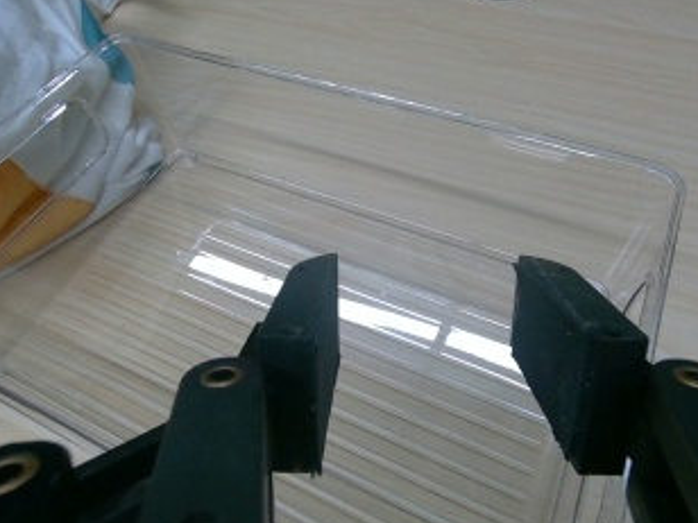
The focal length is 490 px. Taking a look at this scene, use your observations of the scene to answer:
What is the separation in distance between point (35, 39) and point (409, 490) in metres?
0.252

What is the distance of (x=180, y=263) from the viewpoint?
26.1 cm

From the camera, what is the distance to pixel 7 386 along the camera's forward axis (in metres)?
0.235

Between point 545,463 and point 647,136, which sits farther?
point 647,136

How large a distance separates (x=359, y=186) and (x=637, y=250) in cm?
14.6

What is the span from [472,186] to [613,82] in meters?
0.126

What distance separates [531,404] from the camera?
0.197 metres

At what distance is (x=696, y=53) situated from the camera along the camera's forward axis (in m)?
0.303

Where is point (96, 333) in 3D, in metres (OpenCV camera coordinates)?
(-0.120, 0.035, 0.244)

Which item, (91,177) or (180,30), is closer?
(91,177)

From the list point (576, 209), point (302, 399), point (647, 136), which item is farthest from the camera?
point (647, 136)

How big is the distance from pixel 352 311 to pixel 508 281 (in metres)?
0.075

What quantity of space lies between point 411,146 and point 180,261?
14.3 centimetres

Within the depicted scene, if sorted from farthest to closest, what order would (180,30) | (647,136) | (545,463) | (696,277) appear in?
1. (180,30)
2. (647,136)
3. (696,277)
4. (545,463)

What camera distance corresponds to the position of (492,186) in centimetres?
26.3

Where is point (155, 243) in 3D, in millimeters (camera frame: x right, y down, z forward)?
(-102, -10, 270)

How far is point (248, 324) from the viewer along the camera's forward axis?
0.770 feet

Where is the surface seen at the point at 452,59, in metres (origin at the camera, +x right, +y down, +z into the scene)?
(0.070, -0.136, 0.326)

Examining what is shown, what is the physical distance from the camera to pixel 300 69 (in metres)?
0.340

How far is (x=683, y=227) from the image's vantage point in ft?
0.765

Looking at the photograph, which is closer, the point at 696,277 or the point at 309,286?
the point at 309,286

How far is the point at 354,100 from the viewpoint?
31.5 centimetres
